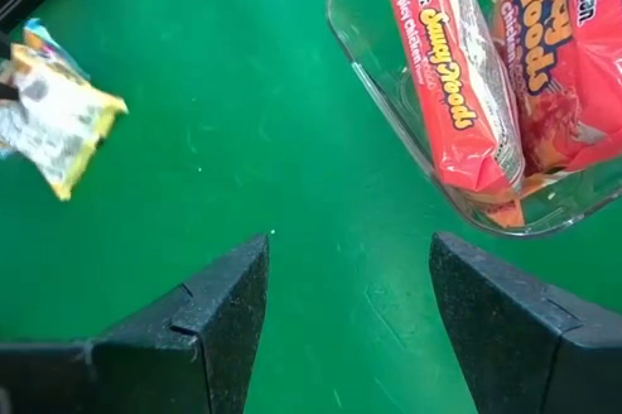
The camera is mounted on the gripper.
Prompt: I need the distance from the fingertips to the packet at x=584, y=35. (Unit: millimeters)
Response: 149 mm

